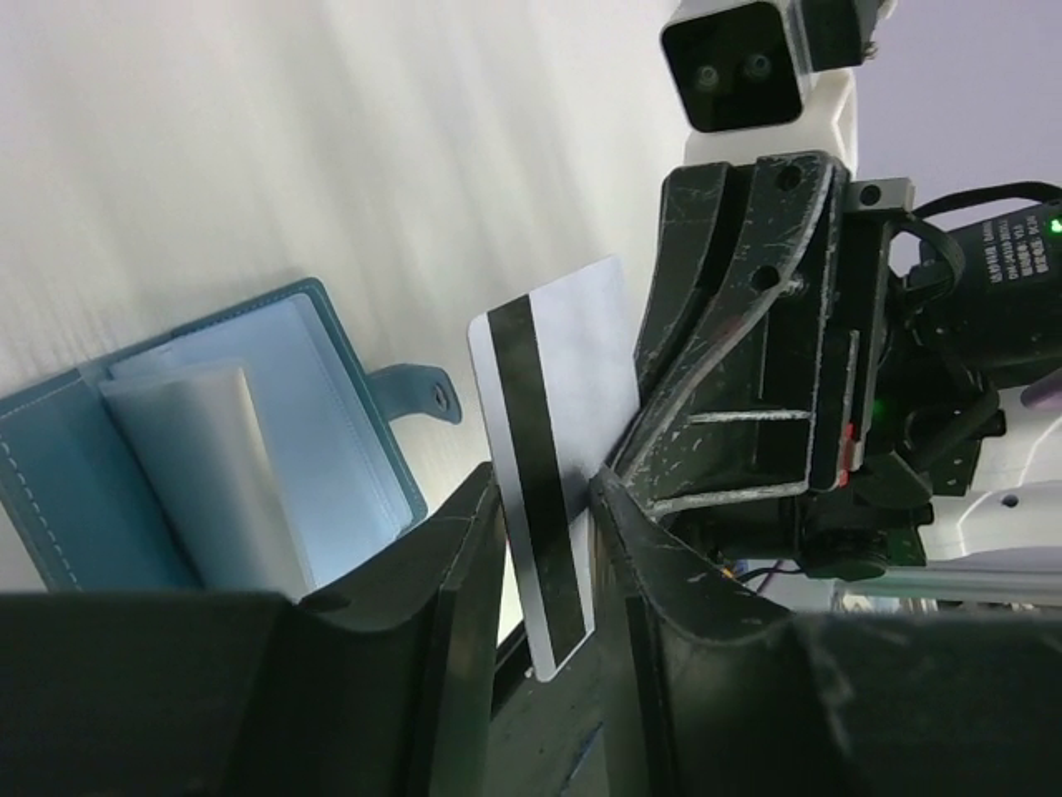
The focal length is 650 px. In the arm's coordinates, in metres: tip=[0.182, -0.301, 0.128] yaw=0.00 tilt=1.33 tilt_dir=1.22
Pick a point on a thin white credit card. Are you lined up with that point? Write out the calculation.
Thin white credit card: pixel (551, 349)
Going straight down, the gripper lands at: (543, 483)
Offset right in the picture ~ -0.017 m
Offset up in the picture ~ 0.024 m
Picture right, in the arm's axes = (cos(yaw), sin(yaw)) = (cos(0.00), sin(0.00)) = (1.000, 0.000)
Picture up, in the arm's axes = (-sin(yaw), cos(yaw)) = (0.000, 1.000)
Move = offset right * picture right + offset up * picture up = -0.017 * (1.000, 0.000) + 0.024 * (0.000, 1.000) = (-0.017, 0.024) m
Goal = tip + move = (0.182, -0.301) + (-0.017, 0.024) = (0.165, -0.277) m
Distance to move = sqrt((-0.017)**2 + 0.024**2) = 0.029 m
Lined up (within 0.02 m)? 0.029 >= 0.02, so no
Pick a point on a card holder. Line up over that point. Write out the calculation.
Card holder: pixel (223, 455)
Going straight down, the gripper lands at: (543, 483)
Offset right in the picture ~ -0.028 m
Offset up in the picture ~ 0.012 m
Picture right, in the arm's axes = (cos(yaw), sin(yaw)) = (cos(0.00), sin(0.00)) = (1.000, 0.000)
Picture up, in the arm's axes = (-sin(yaw), cos(yaw)) = (0.000, 1.000)
Move = offset right * picture right + offset up * picture up = -0.028 * (1.000, 0.000) + 0.012 * (0.000, 1.000) = (-0.028, 0.012) m
Goal = tip + move = (0.182, -0.301) + (-0.028, 0.012) = (0.154, -0.289) m
Distance to move = sqrt((-0.028)**2 + 0.012**2) = 0.030 m
Lined up already (within 0.02 m)? 0.030 >= 0.02, so no
